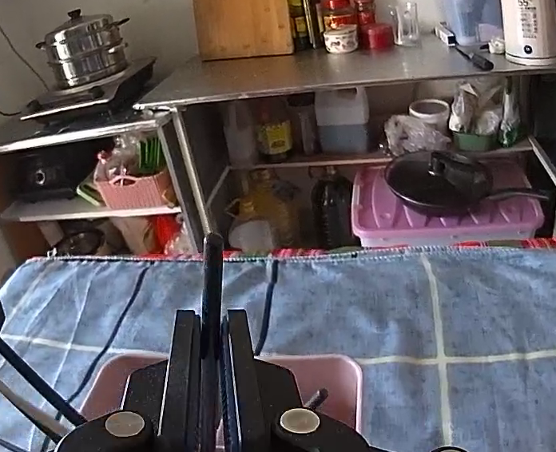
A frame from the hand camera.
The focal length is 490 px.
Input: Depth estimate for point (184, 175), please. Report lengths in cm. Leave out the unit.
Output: 131.1
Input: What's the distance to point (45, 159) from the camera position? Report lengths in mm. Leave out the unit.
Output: 1469
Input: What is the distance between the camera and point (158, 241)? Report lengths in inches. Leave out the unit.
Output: 67.0
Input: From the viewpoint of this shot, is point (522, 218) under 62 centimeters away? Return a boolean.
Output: False
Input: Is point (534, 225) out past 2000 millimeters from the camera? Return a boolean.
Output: False
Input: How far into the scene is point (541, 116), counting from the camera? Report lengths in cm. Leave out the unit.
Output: 131.9
